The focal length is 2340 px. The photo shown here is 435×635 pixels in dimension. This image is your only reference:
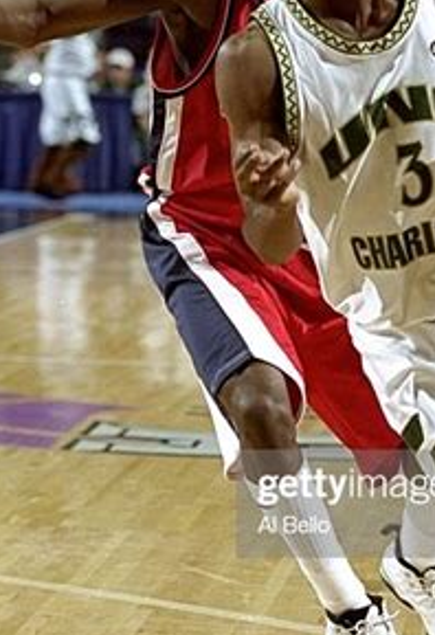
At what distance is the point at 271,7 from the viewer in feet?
14.7

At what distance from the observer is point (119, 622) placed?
5500 mm

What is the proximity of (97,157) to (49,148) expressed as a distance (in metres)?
1.24

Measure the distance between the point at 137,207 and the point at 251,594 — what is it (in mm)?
12338

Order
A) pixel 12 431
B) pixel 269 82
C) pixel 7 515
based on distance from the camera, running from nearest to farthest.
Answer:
pixel 269 82
pixel 7 515
pixel 12 431

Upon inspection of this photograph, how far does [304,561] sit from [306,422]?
363 cm

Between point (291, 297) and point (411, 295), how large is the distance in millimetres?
588

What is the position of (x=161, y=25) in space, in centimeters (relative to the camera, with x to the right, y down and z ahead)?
(-12, -64, 512)

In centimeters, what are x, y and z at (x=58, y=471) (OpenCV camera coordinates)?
(-51, 49, 748)

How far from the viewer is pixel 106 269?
13.7 metres

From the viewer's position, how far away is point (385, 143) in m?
4.43

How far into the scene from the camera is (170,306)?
5.05m

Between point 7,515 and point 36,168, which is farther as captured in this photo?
point 36,168

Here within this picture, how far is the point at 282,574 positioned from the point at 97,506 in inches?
38.7

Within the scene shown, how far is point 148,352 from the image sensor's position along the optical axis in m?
10.3

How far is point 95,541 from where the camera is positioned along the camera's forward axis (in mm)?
6386

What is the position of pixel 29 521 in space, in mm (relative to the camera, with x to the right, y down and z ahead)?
(-531, 578, 6665)

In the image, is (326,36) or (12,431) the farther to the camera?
(12,431)

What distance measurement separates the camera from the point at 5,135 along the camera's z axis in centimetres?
1908

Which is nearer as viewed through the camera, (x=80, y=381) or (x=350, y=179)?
(x=350, y=179)

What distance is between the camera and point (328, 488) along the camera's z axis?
6.85 metres

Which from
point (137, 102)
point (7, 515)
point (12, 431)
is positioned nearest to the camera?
point (7, 515)

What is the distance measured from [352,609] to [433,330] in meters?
0.68
